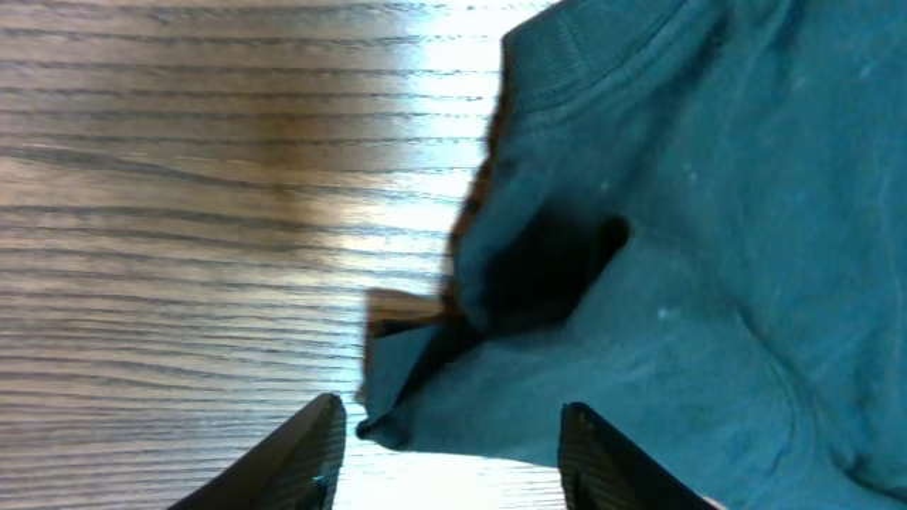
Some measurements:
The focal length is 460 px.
### Report the depth value at the grey garment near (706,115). Give it in millimeters. No need to be exact.
126 mm.

### How much should the claw move across and up or down to aim at the grey garment in millimeters? No need to be exact.
Right by 70 mm, then up by 52 mm.

